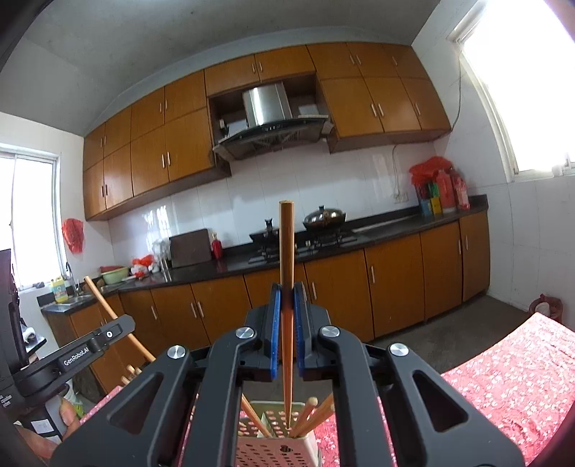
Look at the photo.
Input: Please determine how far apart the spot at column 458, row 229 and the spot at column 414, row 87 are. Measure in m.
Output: 1.26
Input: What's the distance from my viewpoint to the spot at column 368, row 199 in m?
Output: 1.83
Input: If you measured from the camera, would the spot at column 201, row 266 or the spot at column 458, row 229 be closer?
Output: spot at column 458, row 229
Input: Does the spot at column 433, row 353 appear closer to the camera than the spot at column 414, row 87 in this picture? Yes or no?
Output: yes
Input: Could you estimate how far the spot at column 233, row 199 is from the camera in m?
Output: 1.88
